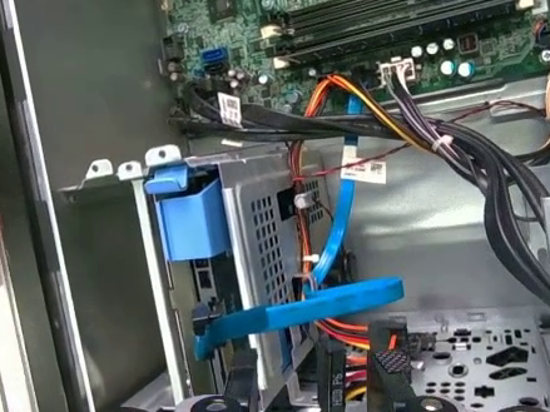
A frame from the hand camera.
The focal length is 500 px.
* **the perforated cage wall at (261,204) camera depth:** 23.7 centimetres
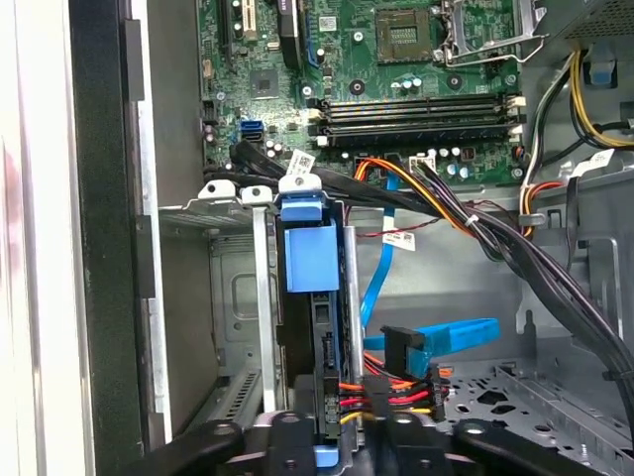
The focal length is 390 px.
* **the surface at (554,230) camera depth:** 25.4 centimetres
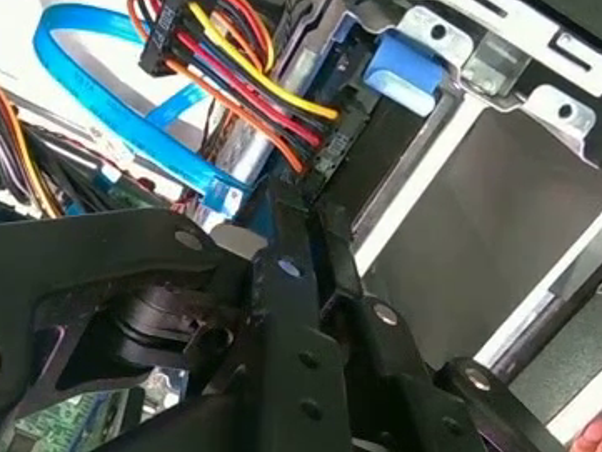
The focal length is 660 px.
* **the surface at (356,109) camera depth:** 15.3 centimetres
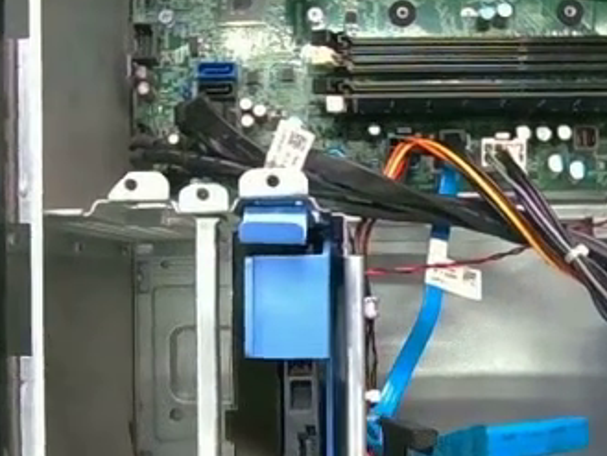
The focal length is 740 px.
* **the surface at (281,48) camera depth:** 33.2 centimetres
